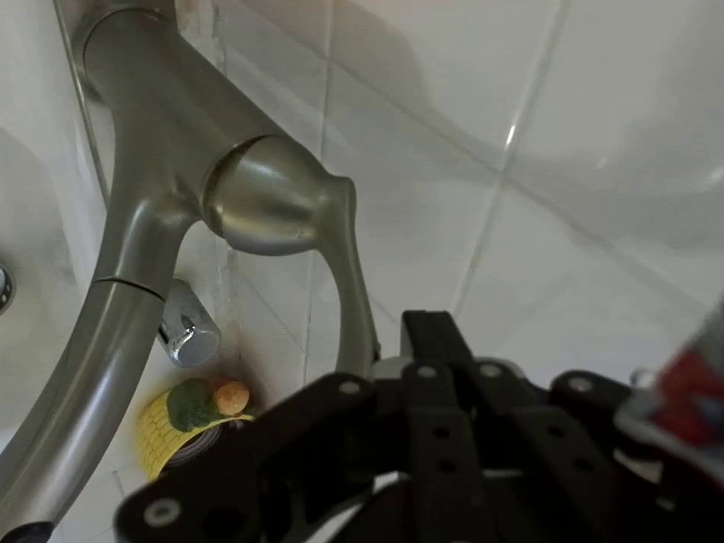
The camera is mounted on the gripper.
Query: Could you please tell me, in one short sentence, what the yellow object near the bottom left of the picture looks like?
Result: It looks like a yellow, textured container with a green and orange decoration on its rim.
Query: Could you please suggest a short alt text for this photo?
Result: Brushed metal faucet beside white tiles
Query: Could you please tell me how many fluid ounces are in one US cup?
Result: 8 US fluid ounces
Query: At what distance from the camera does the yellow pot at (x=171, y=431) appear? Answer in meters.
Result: Roughly 0.49m
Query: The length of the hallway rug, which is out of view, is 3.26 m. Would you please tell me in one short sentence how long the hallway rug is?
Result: The hallway rug is 3.26 m long.
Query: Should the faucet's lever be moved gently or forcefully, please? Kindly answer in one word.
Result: Gently
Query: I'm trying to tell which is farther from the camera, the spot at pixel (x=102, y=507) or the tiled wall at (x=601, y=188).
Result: The spot at pixel (x=102, y=507)
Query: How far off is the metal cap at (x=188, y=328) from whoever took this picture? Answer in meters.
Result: Roughly 0.41m
